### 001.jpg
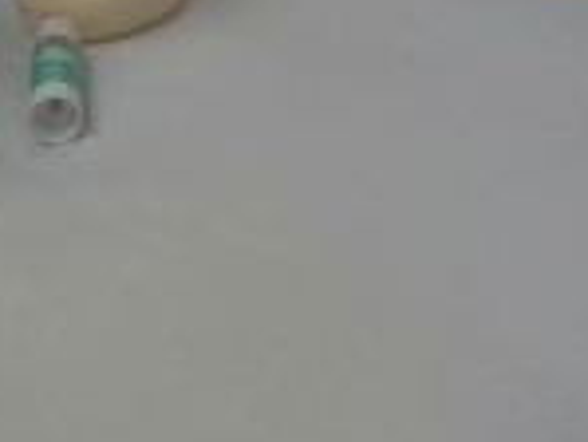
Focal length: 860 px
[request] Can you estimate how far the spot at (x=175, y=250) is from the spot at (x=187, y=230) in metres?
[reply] 0.013 meters.
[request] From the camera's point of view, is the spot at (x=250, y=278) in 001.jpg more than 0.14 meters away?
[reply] Yes.
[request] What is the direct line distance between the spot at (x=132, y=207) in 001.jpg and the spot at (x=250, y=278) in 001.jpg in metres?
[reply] 0.068 meters.
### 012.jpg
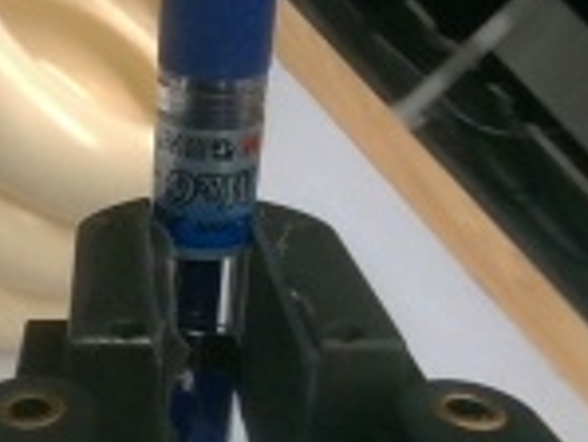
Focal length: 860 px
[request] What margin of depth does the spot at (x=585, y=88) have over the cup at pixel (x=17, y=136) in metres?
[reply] 1.552 meters.
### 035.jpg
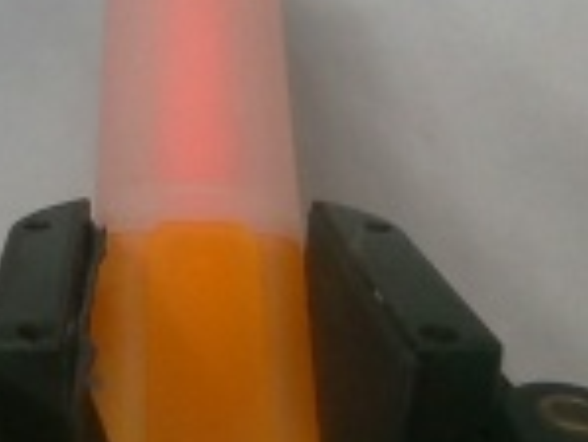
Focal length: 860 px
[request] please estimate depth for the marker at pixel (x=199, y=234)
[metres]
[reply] 0.085 meters.
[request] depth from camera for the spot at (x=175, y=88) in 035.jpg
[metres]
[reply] 0.095 meters.
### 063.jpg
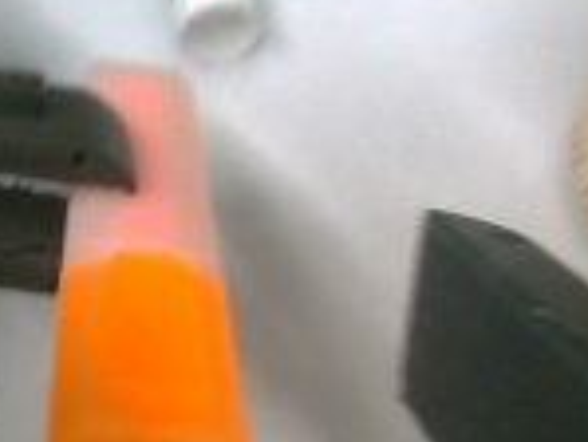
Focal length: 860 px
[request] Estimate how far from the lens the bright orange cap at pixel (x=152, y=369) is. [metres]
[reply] 0.115 meters.
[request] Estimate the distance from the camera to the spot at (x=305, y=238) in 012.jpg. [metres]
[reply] 0.093 meters.
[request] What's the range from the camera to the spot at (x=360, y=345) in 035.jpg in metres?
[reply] 0.078 meters.
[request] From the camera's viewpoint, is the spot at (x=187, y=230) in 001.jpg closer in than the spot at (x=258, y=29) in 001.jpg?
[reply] Yes.
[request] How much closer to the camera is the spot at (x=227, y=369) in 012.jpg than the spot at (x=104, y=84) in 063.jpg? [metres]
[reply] 0.089 meters.
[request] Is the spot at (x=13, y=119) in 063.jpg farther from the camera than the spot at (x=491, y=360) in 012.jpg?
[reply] No.
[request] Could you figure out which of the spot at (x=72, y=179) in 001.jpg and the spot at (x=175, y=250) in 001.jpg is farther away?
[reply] The spot at (x=72, y=179) in 001.jpg.
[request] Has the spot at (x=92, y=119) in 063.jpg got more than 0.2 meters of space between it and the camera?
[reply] No.
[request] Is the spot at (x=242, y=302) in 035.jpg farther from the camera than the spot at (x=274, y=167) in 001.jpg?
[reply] No.
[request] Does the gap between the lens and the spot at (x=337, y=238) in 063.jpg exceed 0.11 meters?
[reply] Yes.
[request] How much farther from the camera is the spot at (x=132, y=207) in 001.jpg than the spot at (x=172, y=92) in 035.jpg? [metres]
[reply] 0.235 meters.
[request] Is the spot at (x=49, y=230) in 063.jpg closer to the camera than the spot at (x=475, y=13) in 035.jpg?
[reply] Yes.
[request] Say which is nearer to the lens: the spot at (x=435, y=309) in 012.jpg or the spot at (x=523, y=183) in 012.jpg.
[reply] The spot at (x=435, y=309) in 012.jpg.
